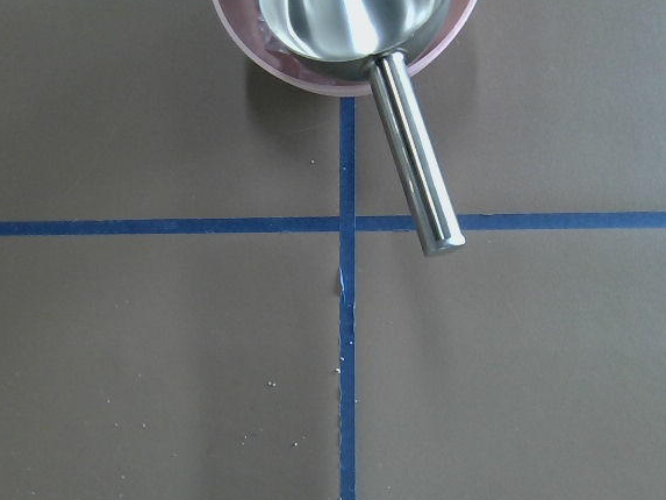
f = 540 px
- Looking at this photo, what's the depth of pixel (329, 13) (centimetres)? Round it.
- That's 27 cm.
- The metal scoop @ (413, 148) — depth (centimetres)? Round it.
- Somewhere near 24 cm.
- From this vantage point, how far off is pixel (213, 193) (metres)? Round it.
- Depth: 0.36 m.
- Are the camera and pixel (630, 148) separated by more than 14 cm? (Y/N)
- Y.
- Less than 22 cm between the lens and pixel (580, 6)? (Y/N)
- N.
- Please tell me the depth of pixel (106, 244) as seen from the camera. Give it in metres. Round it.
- Roughly 0.37 m.
